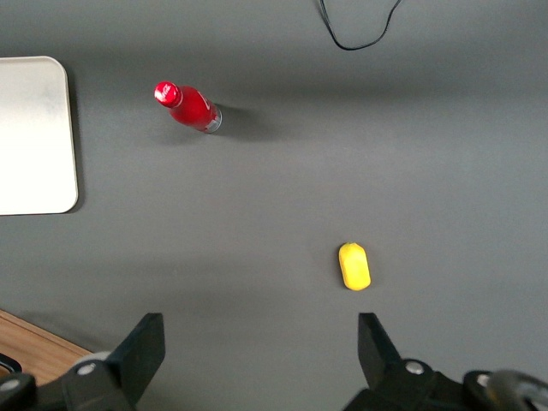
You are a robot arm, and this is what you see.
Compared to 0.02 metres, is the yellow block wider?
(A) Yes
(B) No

(A) Yes

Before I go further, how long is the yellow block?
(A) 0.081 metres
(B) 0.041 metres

(A) 0.081 metres

